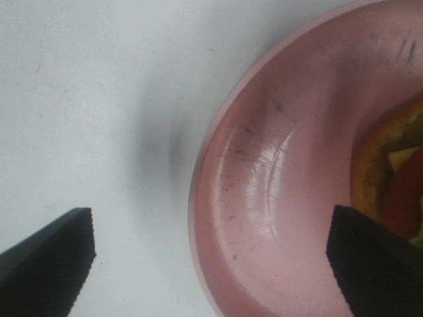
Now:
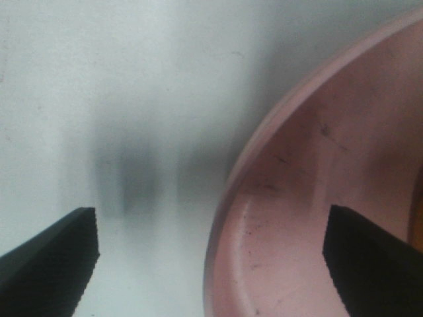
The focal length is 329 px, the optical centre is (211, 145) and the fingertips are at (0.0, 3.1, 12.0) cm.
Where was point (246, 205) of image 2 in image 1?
[221, 165]
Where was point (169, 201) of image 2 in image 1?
[164, 164]
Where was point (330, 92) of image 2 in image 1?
[280, 77]
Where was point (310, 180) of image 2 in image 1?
[271, 146]
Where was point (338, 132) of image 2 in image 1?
[289, 108]
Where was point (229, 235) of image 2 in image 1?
[209, 190]
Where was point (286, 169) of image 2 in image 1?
[251, 137]
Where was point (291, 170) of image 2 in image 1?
[255, 138]
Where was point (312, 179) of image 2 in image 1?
[272, 146]
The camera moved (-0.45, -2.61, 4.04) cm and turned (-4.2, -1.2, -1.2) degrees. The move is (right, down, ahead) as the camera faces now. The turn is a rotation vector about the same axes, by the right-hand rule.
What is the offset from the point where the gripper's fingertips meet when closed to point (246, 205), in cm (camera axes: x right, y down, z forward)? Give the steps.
Match in image 1: (221, 165)
Lens distortion: small
Corrected for the turn = (221, 165) rotated by (4.2, 1.2, 1.2) degrees = (228, 141)
Shift in y = 141 − 205 = -64 px
Pixels from centre = 141 − 145 = -4 px
Depth = (focal length × move down − pixels from centre × move ahead) ÷ shift = (329 × (-2.61) − (-4) × 4.04) ÷ (-64) = (-858.69 − (-16.16)) ÷ (-64) = -842.53 ÷ (-64) = 13.2 cm
Right of the camera = (x − centre x) × depth ÷ focal length = (246 − 211) × 13.2 ÷ 329 = 1.4 cm
Down from the camera = (y − centre y) × depth ÷ focal length = (205 − 145) × 13.2 ÷ 329 = 2.4 cm
From the fingertips = (right, down, depth) − fingertips = (1.4, 2.4, 13.2) − (0.0, 3.1, 12.0) = (1.4, -0.7, 1.2) cm
Would the fingertips close on that exact spot? maybe
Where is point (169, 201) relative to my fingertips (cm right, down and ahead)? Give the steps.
Match in image 1: (164, 164)
Lens distortion: small
Corrected for the turn = (164, 164) rotated by (4.2, 1.2, 1.2) degrees = (171, 139)
Shift in y = 139 − 201 = -62 px
Pixels from centre = 139 − 145 = -6 px
Depth = (focal length × move down − pixels from centre × move ahead) ÷ shift = (329 × (-2.61) − (-6) × 4.04) ÷ (-62) = (-858.69 − (-24.24)) ÷ (-62) = -834.45 ÷ (-62) = 13.5 cm
Right of the camera = (x − centre x) × depth ÷ focal length = (169 − 211) × 13.5 ÷ 329 = -1.7 cm
Down from the camera = (y − centre y) × depth ÷ focal length = (201 − 145) × 13.5 ÷ 329 = 2.3 cm
From the fingertips = (right, down, depth) − fingertips = (-1.7, 2.3, 13.5) − (0.0, 3.1, 12.0) = (-1.7, -0.8, 1.5) cm
Would the fingertips close on that exact spot? no
